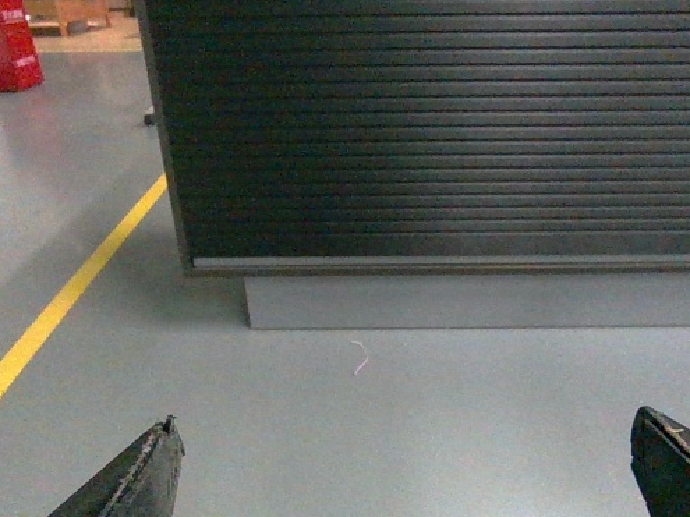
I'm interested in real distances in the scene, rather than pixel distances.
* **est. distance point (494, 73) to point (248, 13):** 14.5 in.
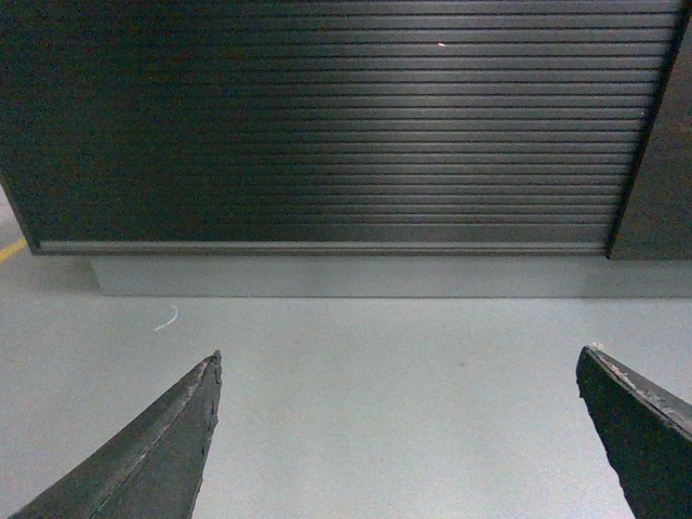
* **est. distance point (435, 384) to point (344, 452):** 9.8 in.
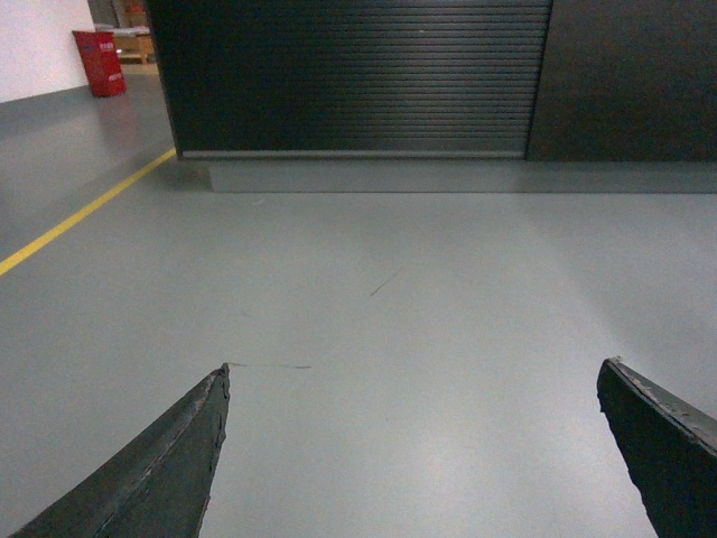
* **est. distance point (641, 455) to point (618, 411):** 0.3 in.
